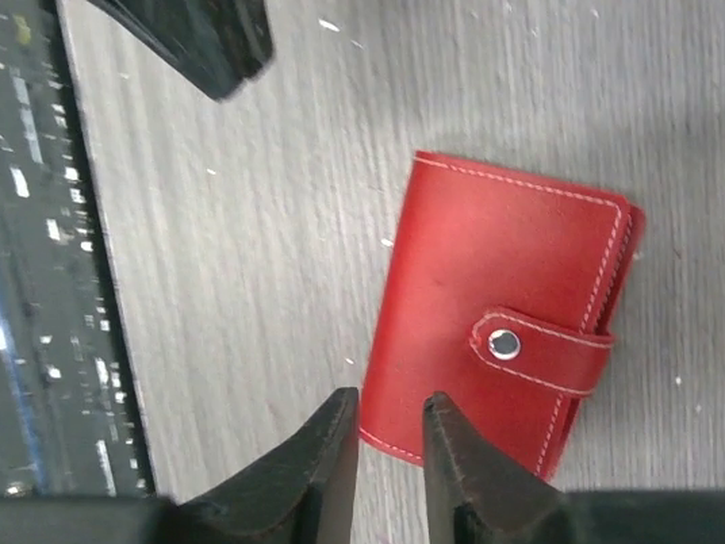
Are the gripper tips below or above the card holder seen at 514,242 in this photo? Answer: Below.
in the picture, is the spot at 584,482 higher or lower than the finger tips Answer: Lower.
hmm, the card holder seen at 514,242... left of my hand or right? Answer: Right.
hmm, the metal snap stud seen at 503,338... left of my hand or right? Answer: Right.
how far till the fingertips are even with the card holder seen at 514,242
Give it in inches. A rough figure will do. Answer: Approximately 2 in.
